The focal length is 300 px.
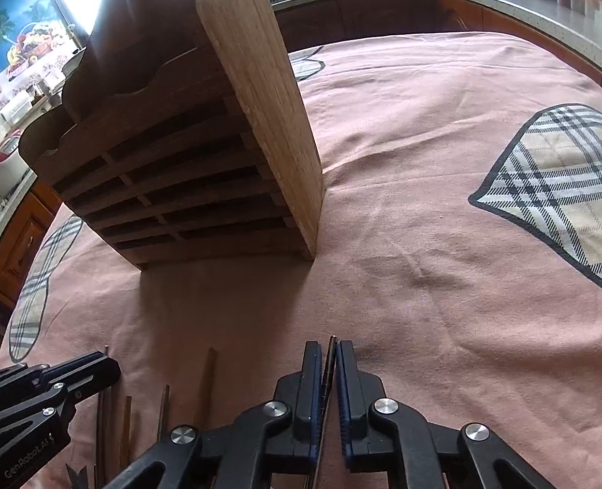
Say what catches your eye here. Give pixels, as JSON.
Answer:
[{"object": "slim dark rod", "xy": [331, 363]}]

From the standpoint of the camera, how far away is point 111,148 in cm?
10.8

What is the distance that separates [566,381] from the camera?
75 millimetres

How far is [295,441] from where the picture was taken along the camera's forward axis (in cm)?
6.7

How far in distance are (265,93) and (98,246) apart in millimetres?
236

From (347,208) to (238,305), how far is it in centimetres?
8.2

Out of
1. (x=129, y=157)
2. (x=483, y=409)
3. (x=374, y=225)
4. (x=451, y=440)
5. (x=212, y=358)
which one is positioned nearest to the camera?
(x=451, y=440)

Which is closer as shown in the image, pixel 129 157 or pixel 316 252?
pixel 129 157

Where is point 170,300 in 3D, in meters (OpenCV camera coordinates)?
(-0.081, 0.033, 0.170)

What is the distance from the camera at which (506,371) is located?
0.296ft

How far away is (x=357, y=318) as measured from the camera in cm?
12.8

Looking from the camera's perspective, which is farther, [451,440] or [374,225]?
[374,225]

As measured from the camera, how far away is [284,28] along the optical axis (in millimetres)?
947

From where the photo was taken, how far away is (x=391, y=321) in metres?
0.122

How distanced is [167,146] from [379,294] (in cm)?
11.3

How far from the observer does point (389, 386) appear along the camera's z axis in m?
0.105

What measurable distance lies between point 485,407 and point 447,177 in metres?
0.131

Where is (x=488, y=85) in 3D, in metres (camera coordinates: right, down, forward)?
(0.174, -0.160, 0.215)
